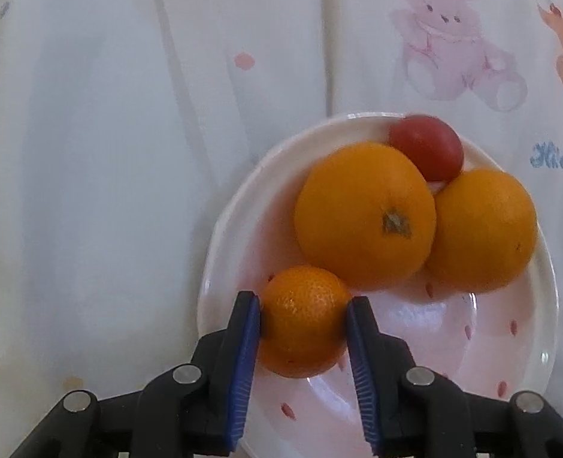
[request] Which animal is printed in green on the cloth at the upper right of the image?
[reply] The bear printed on the cloth there is pale pink or purple rather than green.
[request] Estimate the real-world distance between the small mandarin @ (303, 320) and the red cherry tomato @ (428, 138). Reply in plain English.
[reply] Somewhere around 10.0 cm.
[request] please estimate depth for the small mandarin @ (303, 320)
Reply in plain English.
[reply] It's about 12.0 cm away.
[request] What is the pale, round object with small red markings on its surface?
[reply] It is a plate or shallow dish.
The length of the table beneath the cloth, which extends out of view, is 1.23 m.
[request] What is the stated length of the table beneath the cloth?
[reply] The stated length of the table is 1.23 m.
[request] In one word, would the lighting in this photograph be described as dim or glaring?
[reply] Dim
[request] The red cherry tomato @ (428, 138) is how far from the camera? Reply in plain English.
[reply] The depth is 15.6 cm.
